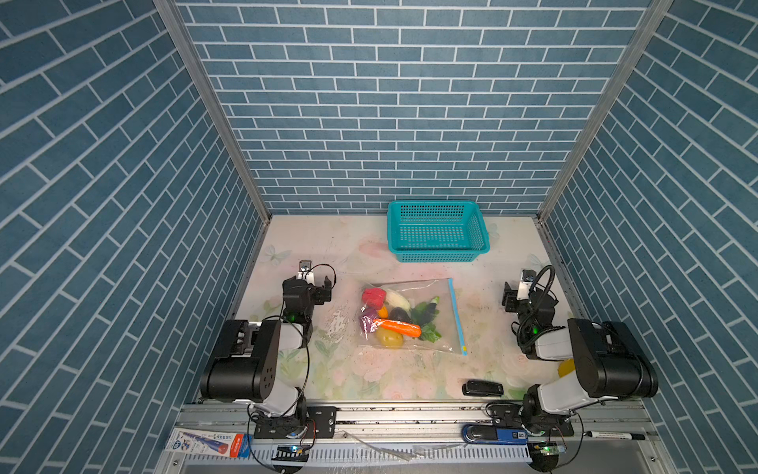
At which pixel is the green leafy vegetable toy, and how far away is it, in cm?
(428, 333), 85.4 cm
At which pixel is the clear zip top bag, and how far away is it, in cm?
(394, 315), 89.1 cm
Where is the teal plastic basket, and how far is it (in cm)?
(418, 230), 118.5 cm
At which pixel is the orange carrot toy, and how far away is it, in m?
(408, 330), 0.841 m
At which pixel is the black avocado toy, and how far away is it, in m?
(397, 313), 0.895 m
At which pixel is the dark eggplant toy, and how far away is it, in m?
(426, 316), 0.941 m
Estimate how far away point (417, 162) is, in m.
1.074
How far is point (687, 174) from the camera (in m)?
0.654
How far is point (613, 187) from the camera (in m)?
0.879
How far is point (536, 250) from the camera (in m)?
1.130
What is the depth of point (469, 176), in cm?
112.0
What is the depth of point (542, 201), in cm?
122.5
